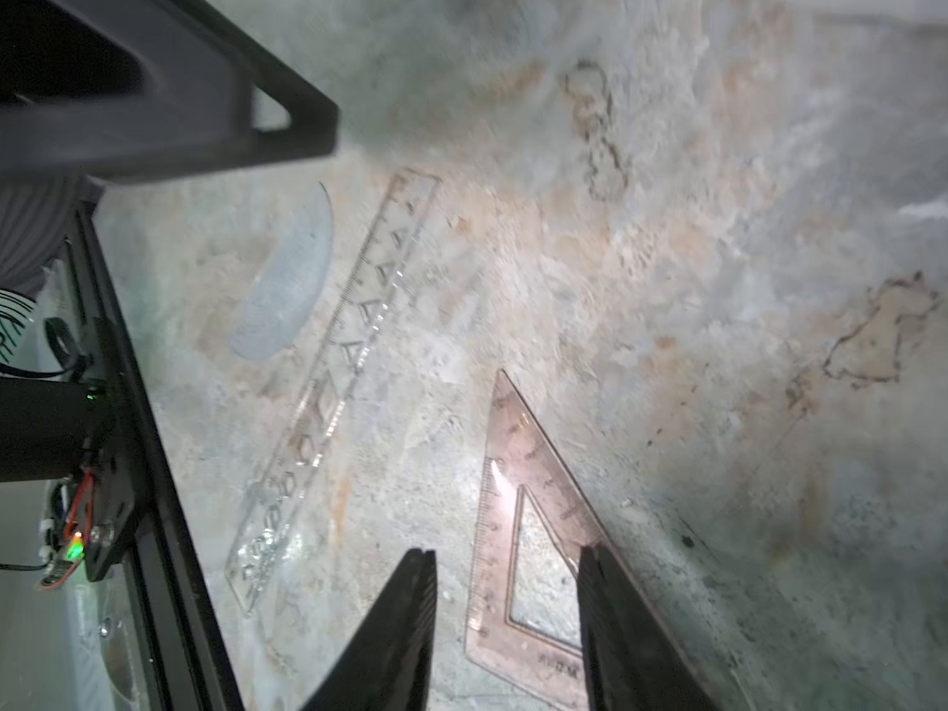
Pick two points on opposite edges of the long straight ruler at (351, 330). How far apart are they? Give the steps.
Actual size: about 20.6 cm
Edges: (234, 591), (422, 174)
Size in pixels = sqrt((422 - 234)^2 + (591 - 174)^2) = 457 px
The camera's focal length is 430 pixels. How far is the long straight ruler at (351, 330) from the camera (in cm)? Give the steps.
Depth = focal length * actual size / size in pixels = 430 * 20.6 / 457 = 19.4 cm
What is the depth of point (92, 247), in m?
0.434
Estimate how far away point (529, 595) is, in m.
0.128
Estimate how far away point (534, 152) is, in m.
0.157
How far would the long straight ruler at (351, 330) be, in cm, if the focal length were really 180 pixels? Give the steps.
Depth = focal length * actual size / size in pixels = 180 * 20.6 / 457 = 8.1 cm
